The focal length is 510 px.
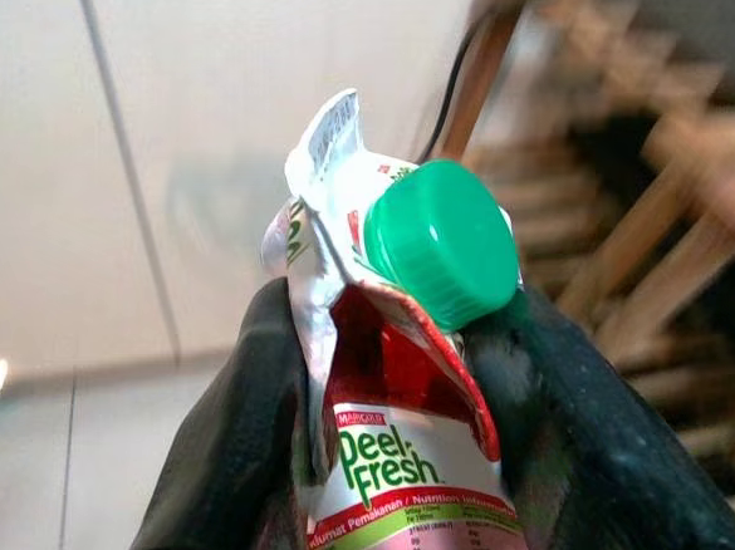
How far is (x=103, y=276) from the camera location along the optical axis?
0.567 meters

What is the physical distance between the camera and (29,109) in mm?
394

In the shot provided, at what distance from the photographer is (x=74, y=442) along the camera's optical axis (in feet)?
2.400

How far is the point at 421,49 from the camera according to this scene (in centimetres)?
43.3

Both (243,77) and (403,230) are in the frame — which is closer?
(403,230)

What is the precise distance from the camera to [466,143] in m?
0.499

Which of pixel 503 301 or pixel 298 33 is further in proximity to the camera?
pixel 298 33

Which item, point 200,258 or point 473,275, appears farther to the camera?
point 200,258

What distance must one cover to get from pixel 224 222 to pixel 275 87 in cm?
17.4

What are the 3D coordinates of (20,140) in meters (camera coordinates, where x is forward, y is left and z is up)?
(0.413, 0.292, 0.114)

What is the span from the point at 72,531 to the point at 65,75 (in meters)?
0.598

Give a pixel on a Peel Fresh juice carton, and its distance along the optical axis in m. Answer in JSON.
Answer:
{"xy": [410, 481], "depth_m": 0.084}

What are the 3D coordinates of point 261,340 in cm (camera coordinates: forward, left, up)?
(7.0, 1.5, -0.9)

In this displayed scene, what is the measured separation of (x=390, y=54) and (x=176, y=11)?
0.173m

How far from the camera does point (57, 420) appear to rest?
746 mm

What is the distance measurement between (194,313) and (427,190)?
64.0 cm

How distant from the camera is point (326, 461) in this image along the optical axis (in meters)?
0.081

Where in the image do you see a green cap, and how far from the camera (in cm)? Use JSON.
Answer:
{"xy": [444, 254], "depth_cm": 7.0}

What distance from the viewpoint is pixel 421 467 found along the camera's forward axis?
8.4 cm
